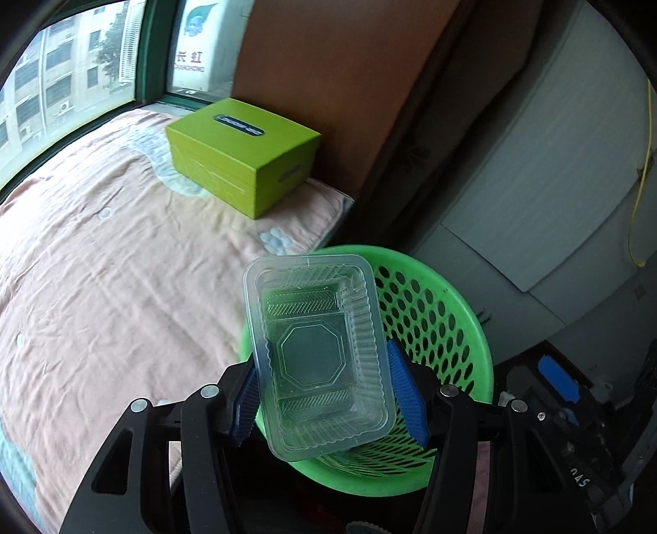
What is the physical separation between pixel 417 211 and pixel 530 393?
2.380 feet

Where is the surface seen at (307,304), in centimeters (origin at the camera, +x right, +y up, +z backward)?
(-1.1, -1.3, -13.6)

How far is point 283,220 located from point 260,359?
0.27 meters

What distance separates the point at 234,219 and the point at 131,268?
15.4cm

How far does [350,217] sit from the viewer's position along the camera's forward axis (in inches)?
17.56

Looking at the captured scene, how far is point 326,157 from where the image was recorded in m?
0.39

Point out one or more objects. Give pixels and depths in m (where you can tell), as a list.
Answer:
- clear plastic tray (318,353)
- green basket (460,325): 0.287 m

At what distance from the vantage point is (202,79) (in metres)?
0.65

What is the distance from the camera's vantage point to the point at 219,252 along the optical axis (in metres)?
0.28

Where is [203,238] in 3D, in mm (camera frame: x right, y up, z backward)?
(-158, 52, -289)

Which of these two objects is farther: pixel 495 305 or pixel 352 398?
pixel 495 305

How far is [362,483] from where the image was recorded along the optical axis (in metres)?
0.15

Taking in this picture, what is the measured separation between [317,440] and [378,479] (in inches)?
4.18

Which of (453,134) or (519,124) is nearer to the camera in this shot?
(519,124)

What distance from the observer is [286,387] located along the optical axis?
4.71 inches

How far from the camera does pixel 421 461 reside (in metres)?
0.19

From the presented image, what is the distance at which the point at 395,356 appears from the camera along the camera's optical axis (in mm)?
103

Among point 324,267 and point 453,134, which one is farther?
point 453,134
